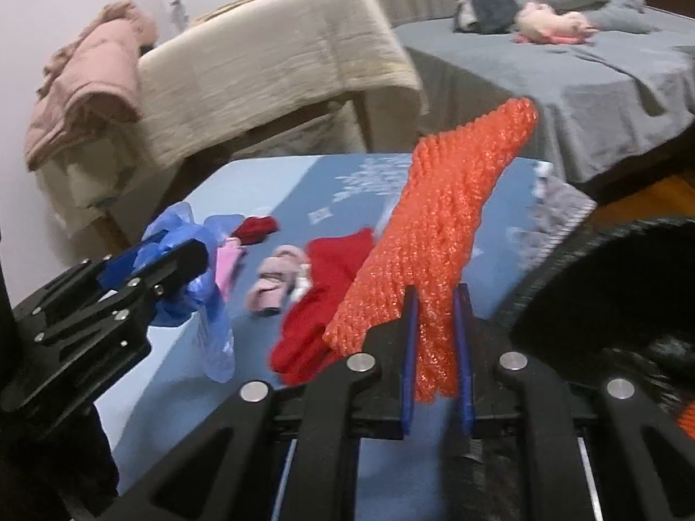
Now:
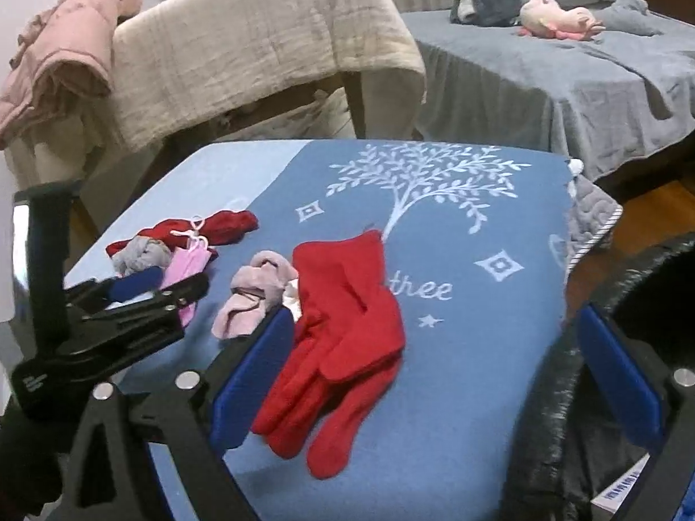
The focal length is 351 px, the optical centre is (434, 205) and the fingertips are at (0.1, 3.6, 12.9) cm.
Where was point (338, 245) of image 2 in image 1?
[340, 240]
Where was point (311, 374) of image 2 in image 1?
[316, 328]
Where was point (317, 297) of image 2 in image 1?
[322, 276]
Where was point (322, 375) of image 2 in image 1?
[323, 330]
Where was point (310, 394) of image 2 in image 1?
[314, 343]
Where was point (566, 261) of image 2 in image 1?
[536, 250]
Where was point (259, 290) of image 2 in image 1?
[280, 274]
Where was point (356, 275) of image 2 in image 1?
[353, 261]
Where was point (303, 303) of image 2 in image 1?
[312, 280]
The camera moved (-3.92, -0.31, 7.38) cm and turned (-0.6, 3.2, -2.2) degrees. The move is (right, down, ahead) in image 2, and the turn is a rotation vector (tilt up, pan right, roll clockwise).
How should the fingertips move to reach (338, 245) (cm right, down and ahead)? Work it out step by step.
Same point in image 1: (340, 240)
Lens distortion: small
Without the rotation = (340, 240) rotated by (0.6, -3.2, 2.2) degrees = (318, 233)
Shift in x = 318 - 338 = -20 px
Pixels from centre = 318 - 434 = -116 px
Depth = (focal length * move right - pixels from centre * move ahead) / shift = (351 * (-3.92) - (-116) * 7.38) / (-20) = (-1375.92 - (-856.08)) / (-20) = -519.84 / (-20) = 26.0 cm
Right of the camera ≈ -7.4 cm
Down from the camera ≈ 3.1 cm
Offset = (right, down, depth) - fingertips = (-7.4, 3.1, 26.0) - (0.1, 3.6, 12.9) = (-7.5, -0.5, 13.1) cm
Between the fingers? no
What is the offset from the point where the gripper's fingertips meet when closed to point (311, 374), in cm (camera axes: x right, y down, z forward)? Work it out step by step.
Same point in image 1: (316, 328)
Lens distortion: too large to triangulate
Depth ≈ 15.6 cm
Right of the camera ≈ -6.3 cm
Down from the camera ≈ 8.6 cm
Offset = (right, down, depth) - fingertips = (-6.3, 8.6, 15.6) - (0.1, 3.6, 12.9) = (-6.4, 5.0, 2.7) cm
Between the fingers? no
